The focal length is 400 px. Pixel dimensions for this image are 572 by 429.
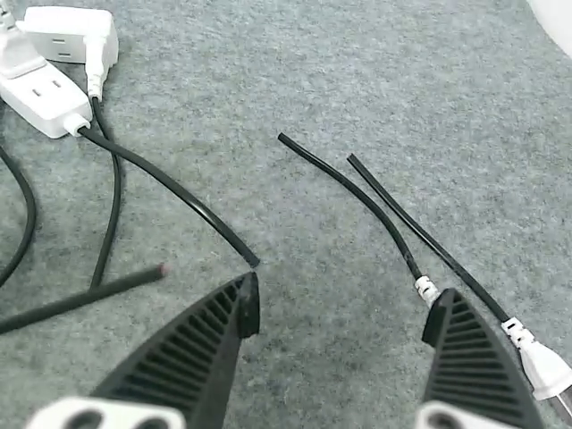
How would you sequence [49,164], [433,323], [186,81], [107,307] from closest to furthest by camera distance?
1. [433,323]
2. [107,307]
3. [49,164]
4. [186,81]

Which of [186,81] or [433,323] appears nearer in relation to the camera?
[433,323]

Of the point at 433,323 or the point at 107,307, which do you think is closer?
the point at 433,323

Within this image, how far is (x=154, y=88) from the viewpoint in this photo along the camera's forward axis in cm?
25.4

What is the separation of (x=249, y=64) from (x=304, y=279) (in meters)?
0.160

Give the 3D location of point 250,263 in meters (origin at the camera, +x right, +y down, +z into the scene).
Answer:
(-0.015, 0.025, 0.200)

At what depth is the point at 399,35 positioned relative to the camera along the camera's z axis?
1.090 ft

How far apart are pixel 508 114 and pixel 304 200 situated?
18.3 cm

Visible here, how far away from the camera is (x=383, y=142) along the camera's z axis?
0.265 meters

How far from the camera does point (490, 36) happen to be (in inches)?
13.90

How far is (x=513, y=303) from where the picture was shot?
21.6 centimetres

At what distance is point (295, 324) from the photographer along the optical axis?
0.621 feet

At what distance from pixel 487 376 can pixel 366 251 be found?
5.17 inches

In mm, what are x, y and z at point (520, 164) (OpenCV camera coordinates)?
(161, -31, 274)

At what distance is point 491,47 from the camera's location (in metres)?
0.344

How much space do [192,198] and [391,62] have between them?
0.649ft

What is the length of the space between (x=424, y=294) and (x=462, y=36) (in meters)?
0.249

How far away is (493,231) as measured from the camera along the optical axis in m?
0.240

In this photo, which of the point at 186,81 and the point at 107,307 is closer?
the point at 107,307

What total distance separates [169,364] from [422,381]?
138mm

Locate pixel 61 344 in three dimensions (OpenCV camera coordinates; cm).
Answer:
(-9.1, 5.5, 16.8)

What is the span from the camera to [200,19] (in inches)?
11.75

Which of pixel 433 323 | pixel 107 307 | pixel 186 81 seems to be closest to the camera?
pixel 433 323
